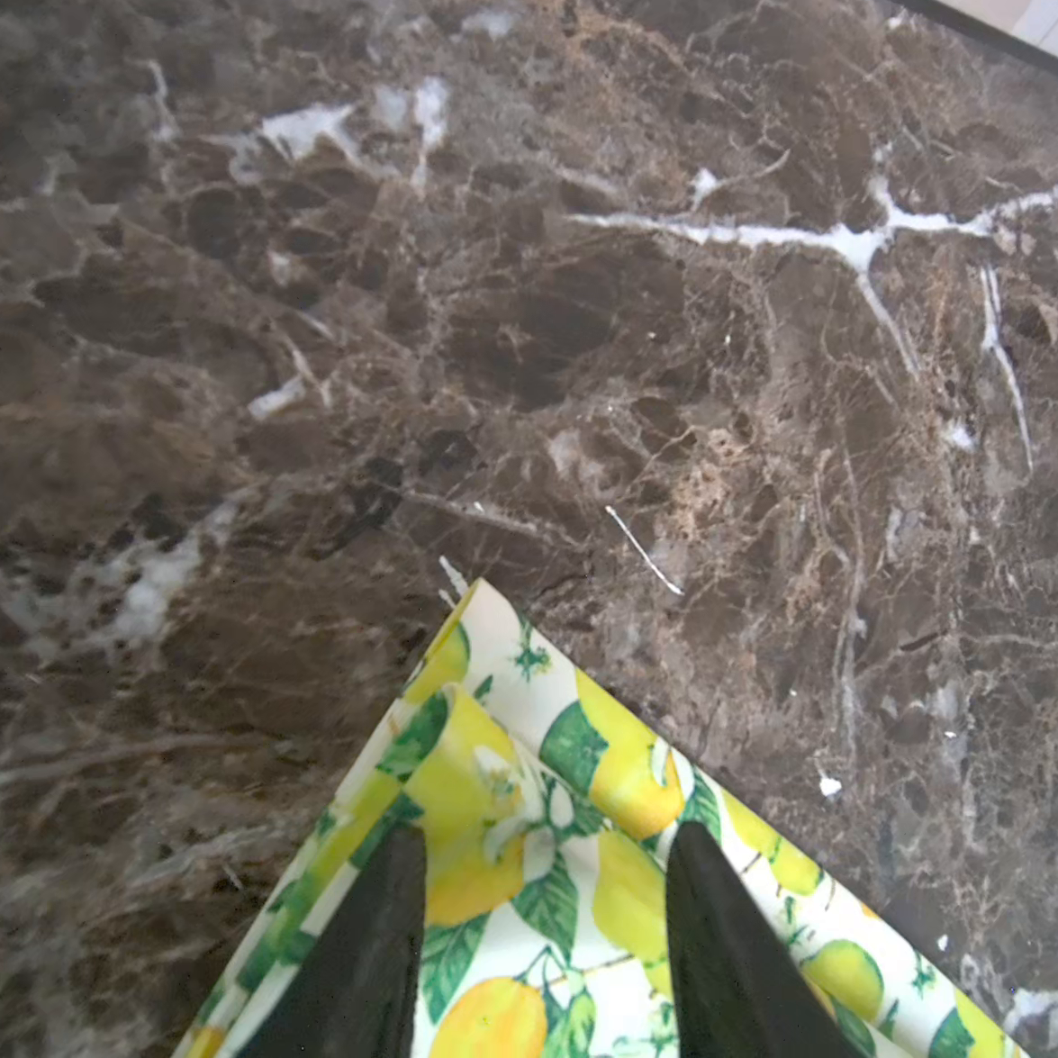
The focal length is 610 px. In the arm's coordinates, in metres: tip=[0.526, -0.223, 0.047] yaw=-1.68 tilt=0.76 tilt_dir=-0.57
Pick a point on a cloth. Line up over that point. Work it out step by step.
Cloth: at (547, 793)
Spot straight below the gripper: (496, 834)
Offset right in the picture ≈ 0.011 m
Offset up in the picture ≈ 0.005 m
Picture right, in the arm's axes = (cos(yaw), sin(yaw)) = (cos(-1.68), sin(-1.68)) = (-0.109, -0.994)
Picture up, in the arm's axes = (-sin(yaw), cos(yaw)) = (0.994, -0.109)
Move = offset right * picture right + offset up * picture up = 0.011 * (-0.109, -0.994) + 0.005 * (0.994, -0.109) = (0.004, -0.011) m
Goal = tip + move = (0.526, -0.223) + (0.004, -0.011) = (0.530, -0.234) m
Distance to move = sqrt(0.004^2 + (-0.011)^2) = 0.012 m
Already lined up (within 0.02 m)? 0.012 < 0.02, so yes
